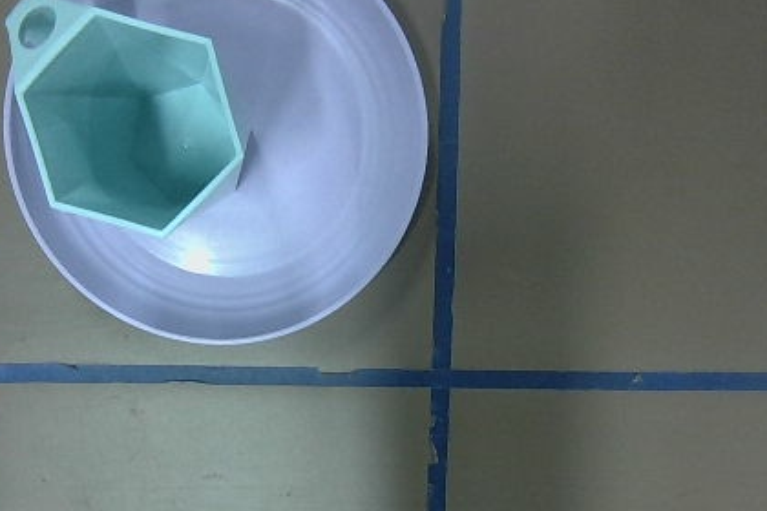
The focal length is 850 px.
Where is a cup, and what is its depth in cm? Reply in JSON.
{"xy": [123, 125], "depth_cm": 40.7}
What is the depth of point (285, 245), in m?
0.430
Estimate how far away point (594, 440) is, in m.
0.450
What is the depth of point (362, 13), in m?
0.399
